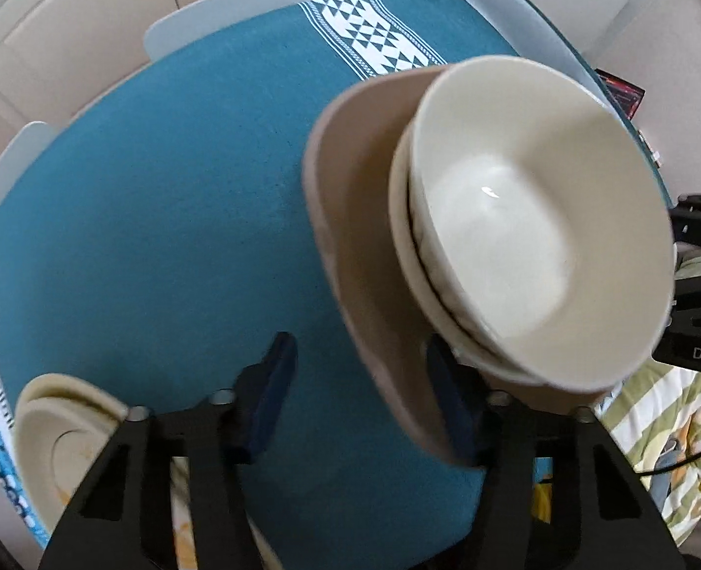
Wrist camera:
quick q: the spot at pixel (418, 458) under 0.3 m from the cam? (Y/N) Y
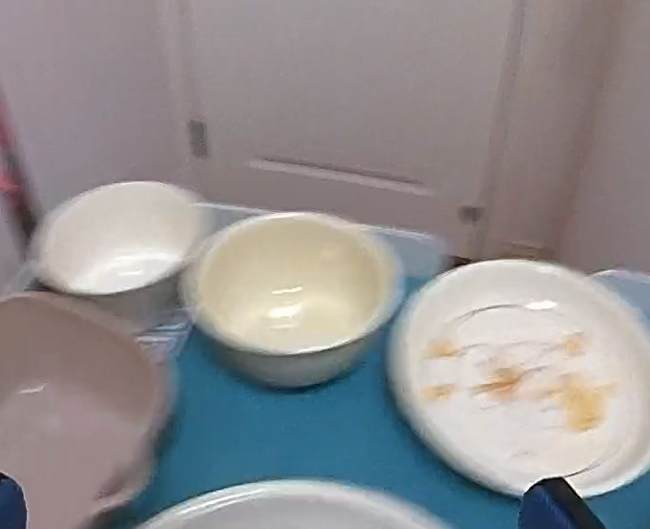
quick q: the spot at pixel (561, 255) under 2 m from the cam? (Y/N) Y
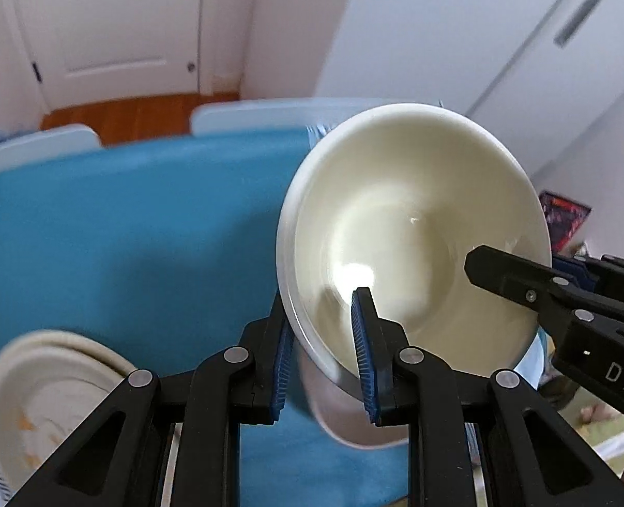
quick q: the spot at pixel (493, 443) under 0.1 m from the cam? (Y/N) Y
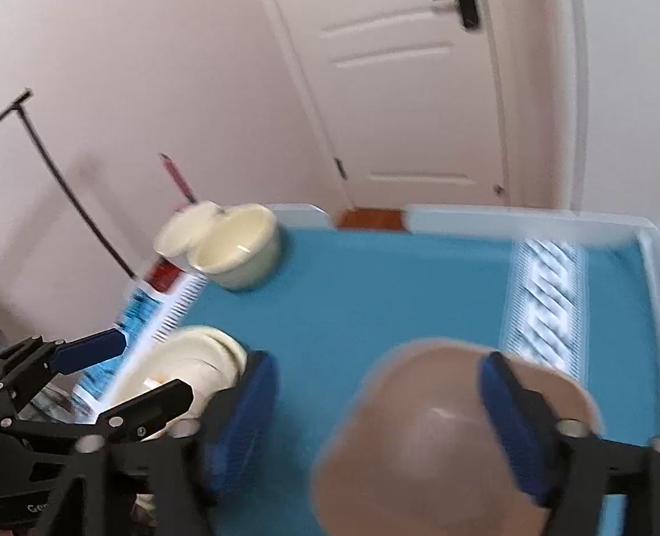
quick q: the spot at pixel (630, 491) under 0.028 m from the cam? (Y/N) N
